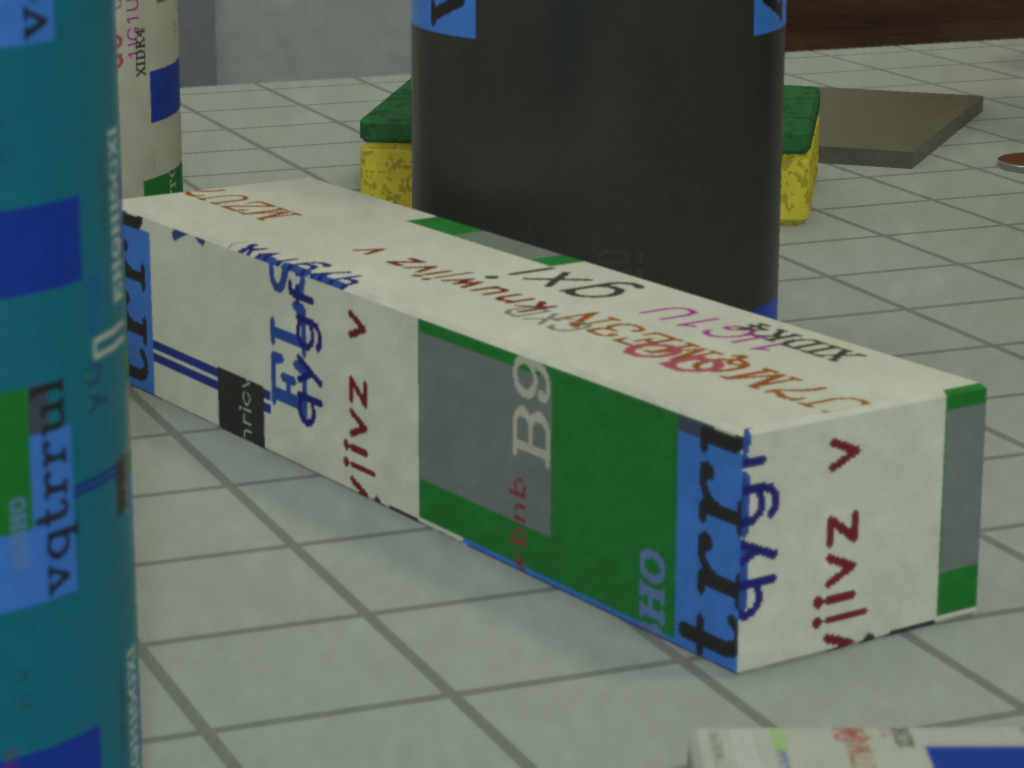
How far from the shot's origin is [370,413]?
449mm

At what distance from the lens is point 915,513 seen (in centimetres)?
38.9

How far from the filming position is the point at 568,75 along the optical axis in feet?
1.651

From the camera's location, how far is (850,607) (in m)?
0.385

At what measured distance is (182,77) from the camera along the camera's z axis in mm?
3633

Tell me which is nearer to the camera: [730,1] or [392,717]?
[392,717]

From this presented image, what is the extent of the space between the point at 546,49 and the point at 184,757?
196 millimetres

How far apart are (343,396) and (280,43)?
3.233 metres

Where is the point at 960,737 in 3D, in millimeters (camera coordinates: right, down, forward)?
(47, 37, 286)

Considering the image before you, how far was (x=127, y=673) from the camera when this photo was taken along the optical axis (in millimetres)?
300

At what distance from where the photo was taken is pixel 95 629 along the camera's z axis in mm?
291

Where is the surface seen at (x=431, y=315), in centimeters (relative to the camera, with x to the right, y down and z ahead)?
(-1.3, -1.1, 43.0)

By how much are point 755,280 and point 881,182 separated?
21.1cm

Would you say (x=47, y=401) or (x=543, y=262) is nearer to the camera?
(x=47, y=401)

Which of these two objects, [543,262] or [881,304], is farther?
[881,304]

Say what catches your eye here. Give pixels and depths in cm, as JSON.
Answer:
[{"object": "box", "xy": [569, 416], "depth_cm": 40.1}]

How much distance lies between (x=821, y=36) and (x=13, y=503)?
1.707 m

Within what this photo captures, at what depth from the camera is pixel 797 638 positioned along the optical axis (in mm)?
381
